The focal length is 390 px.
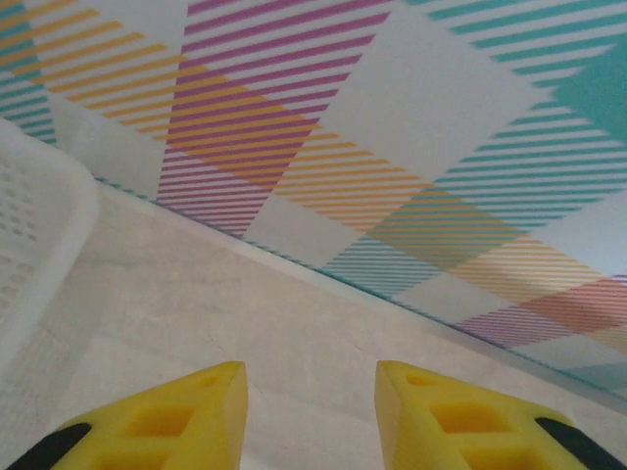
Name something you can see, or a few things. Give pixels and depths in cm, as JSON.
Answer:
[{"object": "basket", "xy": [39, 224], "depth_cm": 25.7}]

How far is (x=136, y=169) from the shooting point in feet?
1.061

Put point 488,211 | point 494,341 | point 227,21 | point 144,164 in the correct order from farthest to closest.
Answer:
point 494,341 > point 144,164 > point 488,211 > point 227,21

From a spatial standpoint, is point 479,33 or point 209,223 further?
point 209,223

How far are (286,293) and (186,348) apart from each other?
10.2cm

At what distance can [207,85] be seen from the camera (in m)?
0.231

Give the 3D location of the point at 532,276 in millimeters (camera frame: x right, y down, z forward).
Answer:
(190, 34, 323)

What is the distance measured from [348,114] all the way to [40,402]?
280mm

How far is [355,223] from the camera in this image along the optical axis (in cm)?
31.9

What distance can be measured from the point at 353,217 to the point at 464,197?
88 millimetres

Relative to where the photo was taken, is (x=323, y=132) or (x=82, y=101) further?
(x=82, y=101)

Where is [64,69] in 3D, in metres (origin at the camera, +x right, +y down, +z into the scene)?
(-0.158, -0.108, 0.246)

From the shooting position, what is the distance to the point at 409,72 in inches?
7.60

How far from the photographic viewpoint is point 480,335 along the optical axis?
45.1cm

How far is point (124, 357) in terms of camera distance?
0.956 feet

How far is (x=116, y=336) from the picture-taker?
0.295 metres

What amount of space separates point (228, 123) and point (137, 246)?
0.144 m

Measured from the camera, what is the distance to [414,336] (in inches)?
15.89
